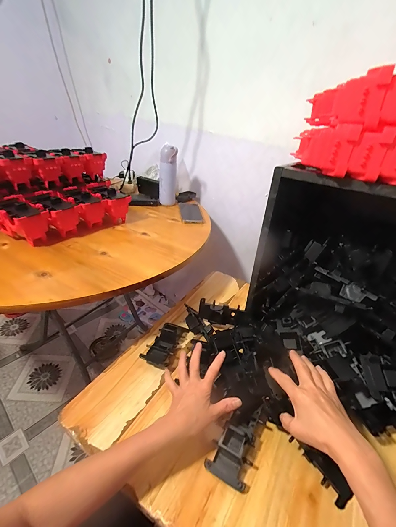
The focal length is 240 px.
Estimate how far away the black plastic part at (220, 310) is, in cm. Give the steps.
Edges: (198, 306), (248, 320)
Real size ≈ 14.6 cm
Apparent size = √((248 - 198)² + (320 - 306)²) = 52 px
Depth = focal length × real size / apparent size = 240 × 14.6 / 52 = 67.4 cm
